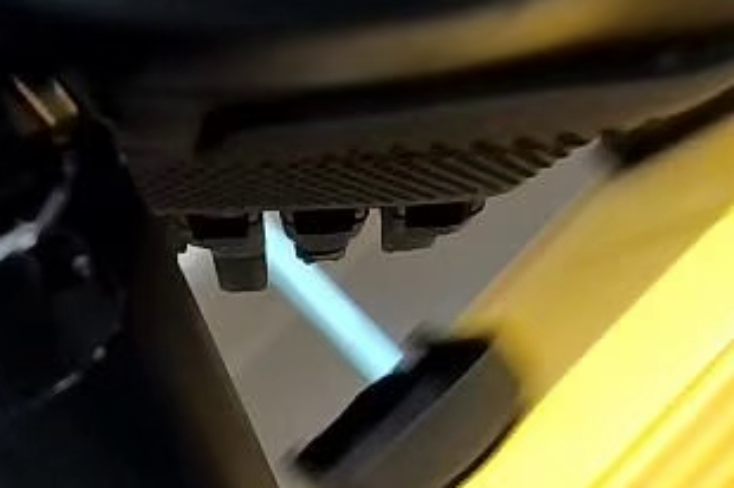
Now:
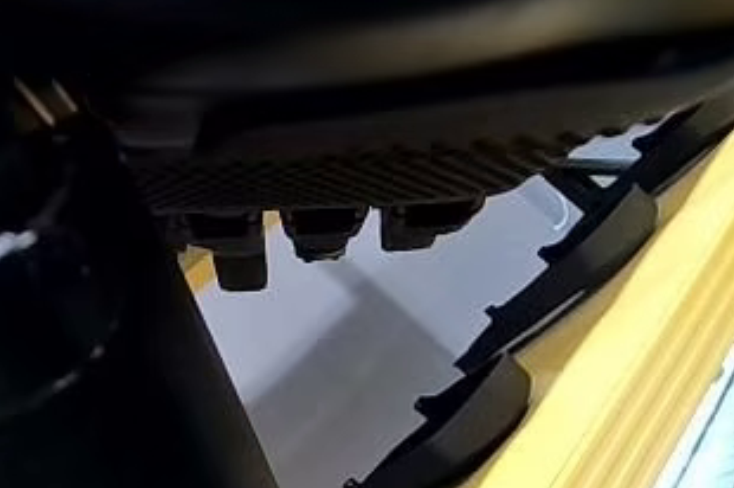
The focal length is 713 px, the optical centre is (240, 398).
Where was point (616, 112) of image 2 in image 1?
on the gripper
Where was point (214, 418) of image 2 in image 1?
on the gripper
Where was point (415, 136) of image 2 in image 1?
on the gripper
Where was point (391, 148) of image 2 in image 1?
on the gripper
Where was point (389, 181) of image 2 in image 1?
on the gripper
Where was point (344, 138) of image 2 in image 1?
on the gripper
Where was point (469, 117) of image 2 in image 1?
on the gripper
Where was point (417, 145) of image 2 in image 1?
on the gripper
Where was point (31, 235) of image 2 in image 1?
on the gripper
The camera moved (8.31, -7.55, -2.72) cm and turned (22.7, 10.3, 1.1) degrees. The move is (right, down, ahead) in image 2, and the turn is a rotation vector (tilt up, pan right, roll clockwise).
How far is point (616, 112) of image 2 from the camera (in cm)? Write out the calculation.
Same point in image 1: it moves with the camera, so can't triangulate
Depth ≈ 5.9 cm
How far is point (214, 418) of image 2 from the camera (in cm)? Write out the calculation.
Same point in image 1: it moves with the camera, so can't triangulate
Depth ≈ 6.6 cm
